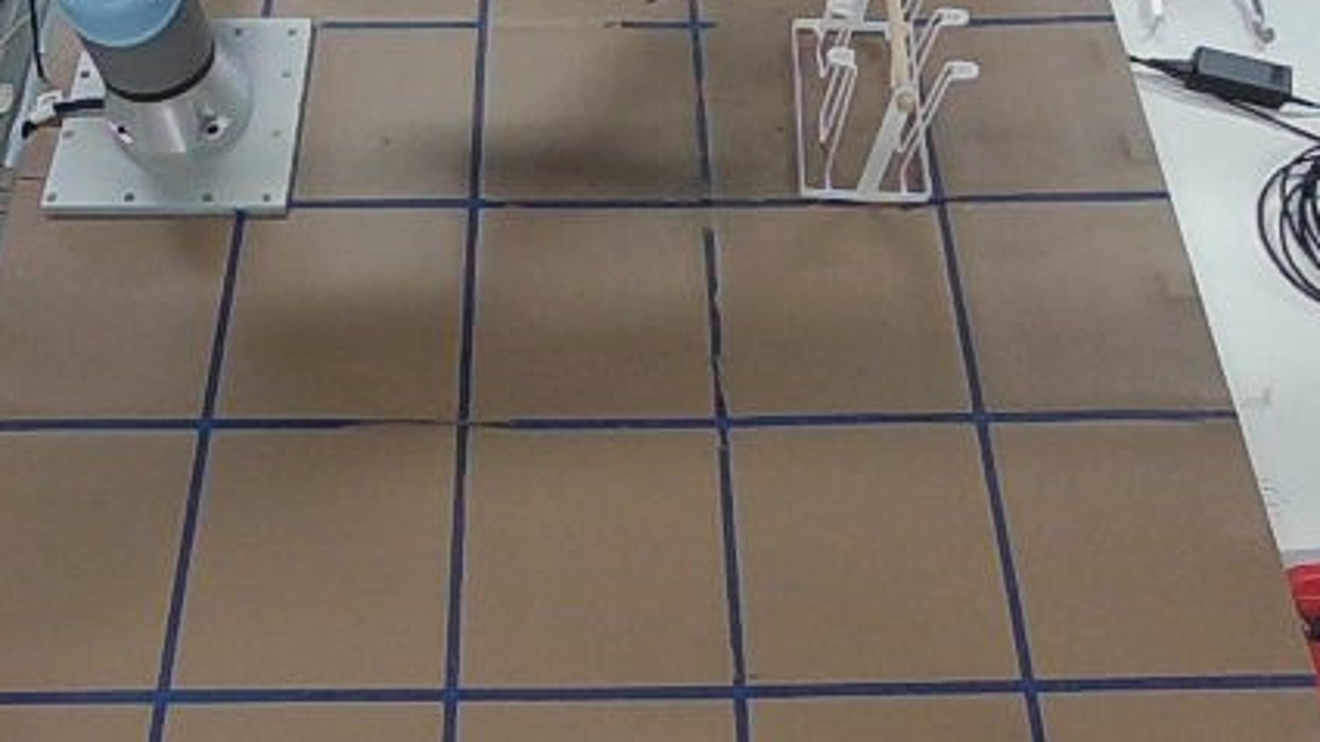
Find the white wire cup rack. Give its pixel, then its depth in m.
(864, 104), 1.228 m
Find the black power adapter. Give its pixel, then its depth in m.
(1222, 69), 1.332 m
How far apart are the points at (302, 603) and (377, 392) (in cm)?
20.2
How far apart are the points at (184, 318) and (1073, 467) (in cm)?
84.5
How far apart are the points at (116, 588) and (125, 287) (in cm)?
29.9
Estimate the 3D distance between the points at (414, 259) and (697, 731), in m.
0.51
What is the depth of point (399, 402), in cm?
107.5
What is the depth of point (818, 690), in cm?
94.3
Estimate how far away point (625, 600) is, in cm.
98.2
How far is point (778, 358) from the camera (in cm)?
109.3
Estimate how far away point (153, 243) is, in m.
1.16
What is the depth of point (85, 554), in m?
1.00
